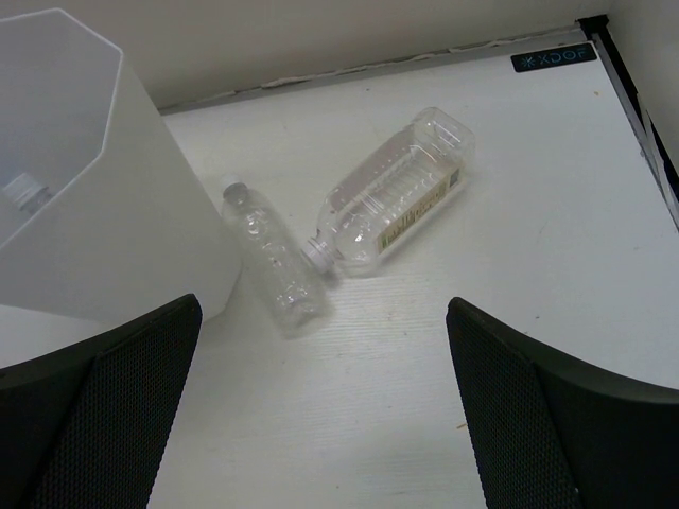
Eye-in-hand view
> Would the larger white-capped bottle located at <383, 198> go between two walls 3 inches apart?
nope
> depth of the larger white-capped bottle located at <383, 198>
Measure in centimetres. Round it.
I'd estimate 46 centimetres.
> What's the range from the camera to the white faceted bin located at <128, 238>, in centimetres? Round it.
Estimated at 31 centimetres.
